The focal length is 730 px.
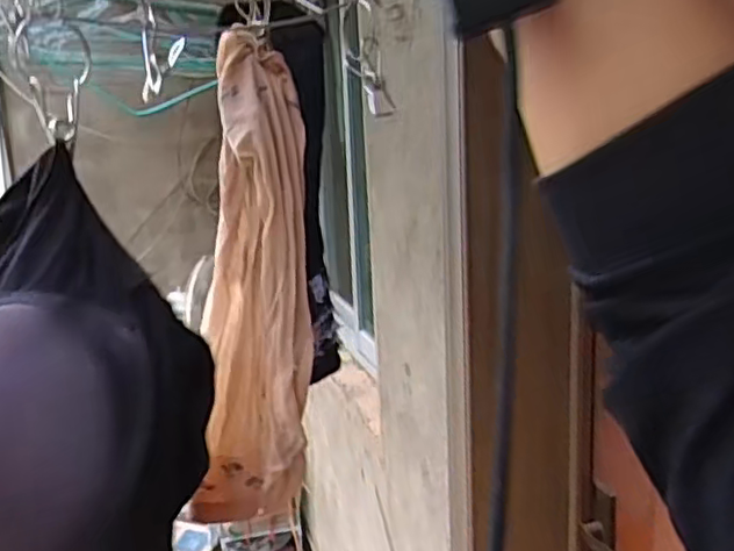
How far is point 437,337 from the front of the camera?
3.783ft

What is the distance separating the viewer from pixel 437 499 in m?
1.226

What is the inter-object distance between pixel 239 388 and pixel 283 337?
4.5 cm

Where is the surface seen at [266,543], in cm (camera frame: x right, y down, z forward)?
(-35.9, 95.8, 260.4)

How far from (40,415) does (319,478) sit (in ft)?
7.157

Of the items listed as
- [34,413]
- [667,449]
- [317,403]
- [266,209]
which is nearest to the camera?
[667,449]

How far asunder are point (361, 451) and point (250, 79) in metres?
1.475

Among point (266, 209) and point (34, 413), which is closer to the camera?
point (34, 413)

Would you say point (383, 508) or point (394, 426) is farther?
point (383, 508)

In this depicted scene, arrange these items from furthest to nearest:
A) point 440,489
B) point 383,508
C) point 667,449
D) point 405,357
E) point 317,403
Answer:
point 317,403 > point 383,508 > point 405,357 > point 440,489 > point 667,449

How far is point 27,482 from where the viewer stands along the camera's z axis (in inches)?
11.37

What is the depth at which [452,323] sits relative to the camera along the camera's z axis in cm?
106.7

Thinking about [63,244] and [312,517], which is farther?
[312,517]

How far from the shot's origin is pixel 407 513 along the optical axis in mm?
1463

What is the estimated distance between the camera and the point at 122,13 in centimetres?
131.6

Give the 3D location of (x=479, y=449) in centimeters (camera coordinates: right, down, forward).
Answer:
(16.5, 25.6, 107.1)

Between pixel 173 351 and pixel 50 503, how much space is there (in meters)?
0.076

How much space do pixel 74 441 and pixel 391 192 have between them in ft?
3.449

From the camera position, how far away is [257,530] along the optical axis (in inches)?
102.23

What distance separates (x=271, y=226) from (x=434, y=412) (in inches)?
32.55

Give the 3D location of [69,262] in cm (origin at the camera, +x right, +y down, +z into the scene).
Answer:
(-12.2, -0.5, 29.9)

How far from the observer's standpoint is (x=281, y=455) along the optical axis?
0.435m

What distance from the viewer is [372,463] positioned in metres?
1.707
